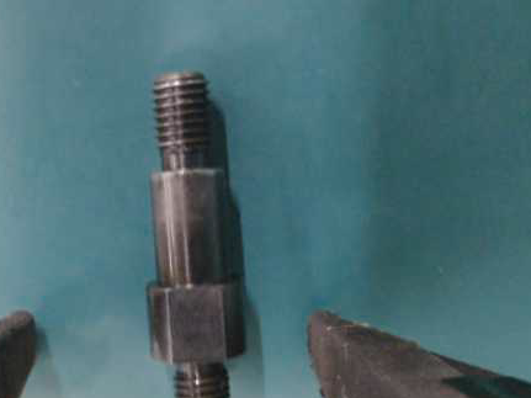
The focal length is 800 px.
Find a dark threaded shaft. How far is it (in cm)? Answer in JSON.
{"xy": [179, 91], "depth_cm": 15.0}
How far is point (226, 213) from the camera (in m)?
0.161
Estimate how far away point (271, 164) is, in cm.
16.5
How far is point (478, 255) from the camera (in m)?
0.168
